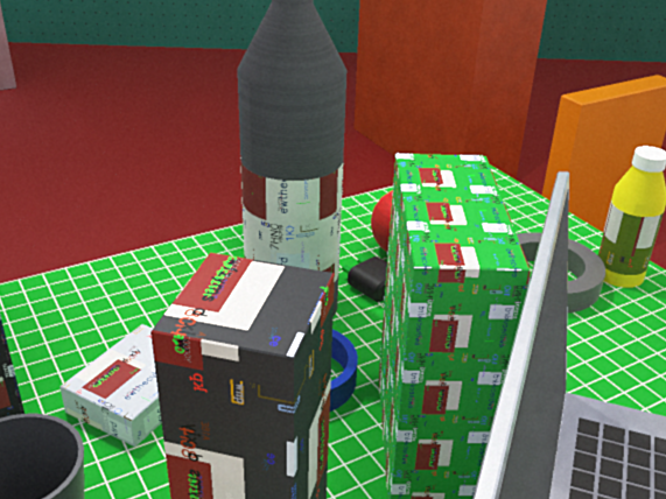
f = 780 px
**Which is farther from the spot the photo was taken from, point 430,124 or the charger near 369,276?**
point 430,124

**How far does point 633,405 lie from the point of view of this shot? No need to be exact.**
644 mm

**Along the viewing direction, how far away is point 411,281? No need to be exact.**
443 mm

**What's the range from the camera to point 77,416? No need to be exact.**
612 mm

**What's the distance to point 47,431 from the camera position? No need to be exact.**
485 mm

